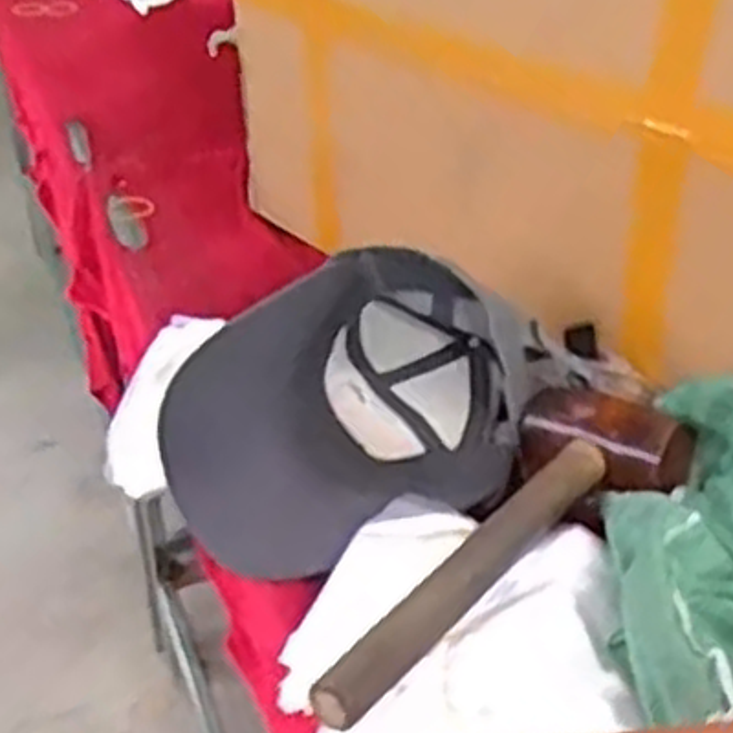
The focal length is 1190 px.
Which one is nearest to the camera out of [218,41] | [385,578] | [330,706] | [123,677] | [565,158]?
[330,706]

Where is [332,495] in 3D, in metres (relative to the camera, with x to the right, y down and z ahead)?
(-0.022, 0.085, 0.789)

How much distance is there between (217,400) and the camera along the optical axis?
73.8 cm

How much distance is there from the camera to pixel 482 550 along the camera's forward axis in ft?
2.15

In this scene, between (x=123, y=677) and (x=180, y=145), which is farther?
(x=123, y=677)

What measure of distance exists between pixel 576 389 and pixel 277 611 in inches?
9.30

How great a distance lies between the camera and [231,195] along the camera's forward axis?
1.19 metres

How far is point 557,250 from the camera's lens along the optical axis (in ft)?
2.72

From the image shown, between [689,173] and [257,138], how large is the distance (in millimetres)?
502

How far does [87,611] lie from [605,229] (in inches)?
46.97

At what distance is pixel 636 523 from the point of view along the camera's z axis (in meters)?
0.62

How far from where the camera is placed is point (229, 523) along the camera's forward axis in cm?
77.4

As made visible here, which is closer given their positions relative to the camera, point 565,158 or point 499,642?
point 499,642

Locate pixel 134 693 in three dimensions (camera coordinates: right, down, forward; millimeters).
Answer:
(-286, 403, 1501)

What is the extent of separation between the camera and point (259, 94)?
105.9 cm

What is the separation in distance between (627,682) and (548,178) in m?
0.35

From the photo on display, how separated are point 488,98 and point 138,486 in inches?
14.09

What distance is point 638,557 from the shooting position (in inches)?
23.64

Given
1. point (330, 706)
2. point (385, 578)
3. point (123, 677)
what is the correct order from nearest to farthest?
point (330, 706), point (385, 578), point (123, 677)

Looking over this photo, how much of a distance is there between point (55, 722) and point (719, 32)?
1164mm

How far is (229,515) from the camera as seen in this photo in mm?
773

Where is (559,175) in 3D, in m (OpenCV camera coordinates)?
(0.130, -0.129, 0.791)

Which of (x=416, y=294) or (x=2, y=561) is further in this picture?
(x=2, y=561)
